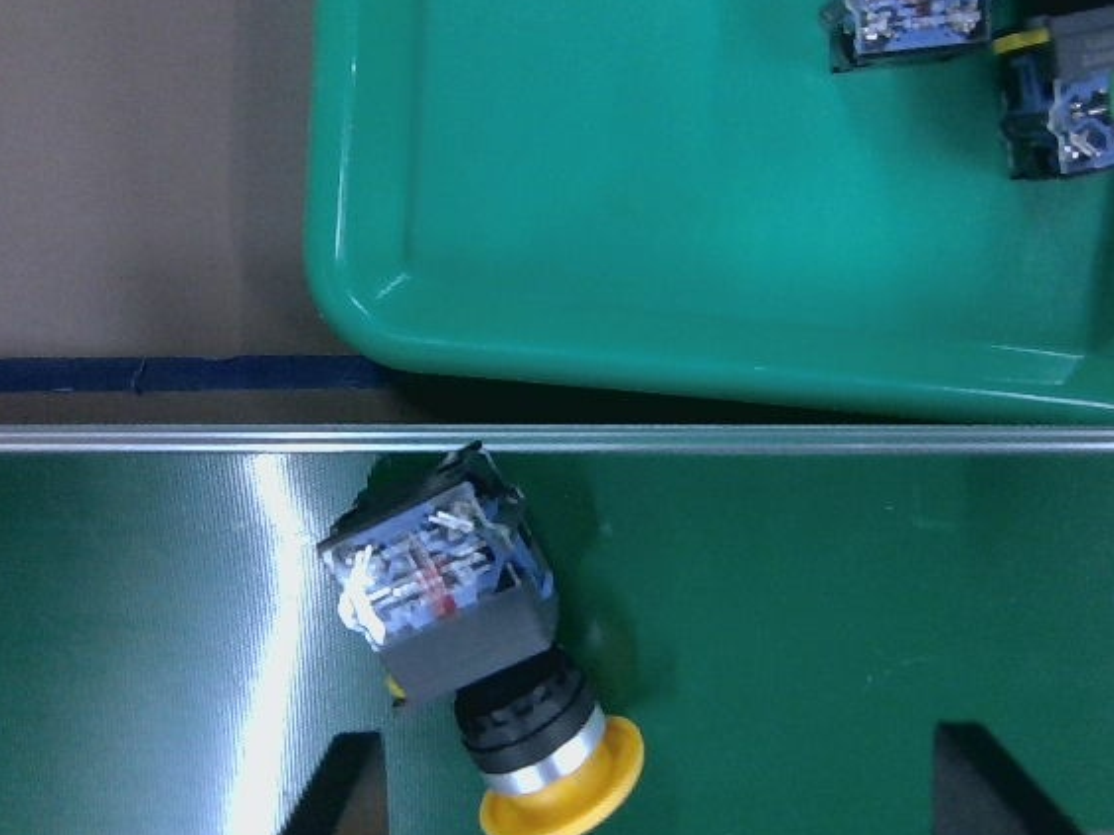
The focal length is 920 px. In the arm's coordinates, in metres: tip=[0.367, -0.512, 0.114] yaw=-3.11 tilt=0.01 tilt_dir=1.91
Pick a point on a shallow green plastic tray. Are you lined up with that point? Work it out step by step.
Shallow green plastic tray: at (595, 170)
Where the gripper would land: (636, 643)
Offset right in the picture ≈ -0.006 m
Offset up in the picture ≈ 0.113 m
Picture right, in the arm's axes = (cos(yaw), sin(yaw)) = (cos(-3.11), sin(-3.11)) = (-1.000, -0.032)
Picture up, in the arm's axes = (-sin(yaw), cos(yaw)) = (0.032, -1.000)
Move = offset right · picture right + offset up · picture up = -0.006 · (-1.000, -0.032) + 0.113 · (0.032, -1.000) = (0.010, -0.113) m
Goal = tip + move = (0.367, -0.512) + (0.010, -0.113) = (0.377, -0.625) m
Distance to move = √(0.010² + (-0.113)²) = 0.113 m
Lined up (within 0.02 m)? 0.113 ≥ 0.02, so no
